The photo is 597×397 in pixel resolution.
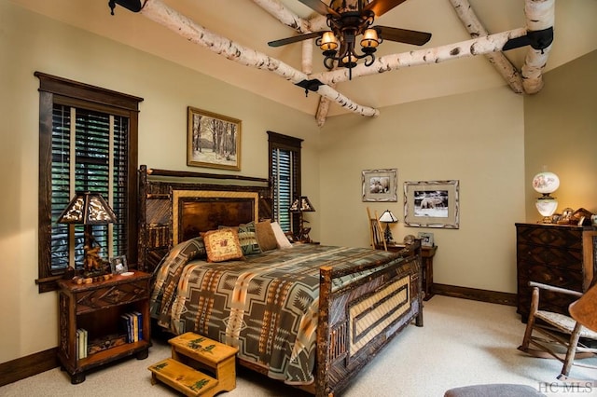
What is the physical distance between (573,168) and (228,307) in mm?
4384

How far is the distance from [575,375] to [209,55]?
513cm

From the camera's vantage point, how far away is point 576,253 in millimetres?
3465

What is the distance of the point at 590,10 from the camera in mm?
3508

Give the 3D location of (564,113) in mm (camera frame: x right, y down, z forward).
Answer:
(3406, -1091, 4141)

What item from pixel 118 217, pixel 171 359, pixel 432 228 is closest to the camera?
pixel 171 359

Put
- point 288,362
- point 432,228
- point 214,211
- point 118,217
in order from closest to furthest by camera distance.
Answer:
point 288,362, point 118,217, point 214,211, point 432,228

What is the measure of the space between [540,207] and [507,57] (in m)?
2.09

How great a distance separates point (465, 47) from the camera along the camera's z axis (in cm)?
353

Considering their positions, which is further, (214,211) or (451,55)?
(214,211)

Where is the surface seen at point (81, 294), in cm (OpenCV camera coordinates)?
(-180, 80, 269)

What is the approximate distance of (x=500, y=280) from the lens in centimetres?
483

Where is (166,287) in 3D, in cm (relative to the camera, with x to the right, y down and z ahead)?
(-135, 91, 331)

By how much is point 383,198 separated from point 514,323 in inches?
106

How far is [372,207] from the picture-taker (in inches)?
236

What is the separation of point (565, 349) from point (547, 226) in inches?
51.6

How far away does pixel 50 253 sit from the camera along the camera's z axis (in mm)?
2951

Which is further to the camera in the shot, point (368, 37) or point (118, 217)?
point (118, 217)

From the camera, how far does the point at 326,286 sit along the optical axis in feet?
7.20

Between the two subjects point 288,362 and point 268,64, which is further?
point 268,64

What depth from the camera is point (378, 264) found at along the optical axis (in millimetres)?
2898

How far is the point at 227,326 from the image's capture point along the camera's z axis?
8.87ft

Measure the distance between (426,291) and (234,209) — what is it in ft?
10.6
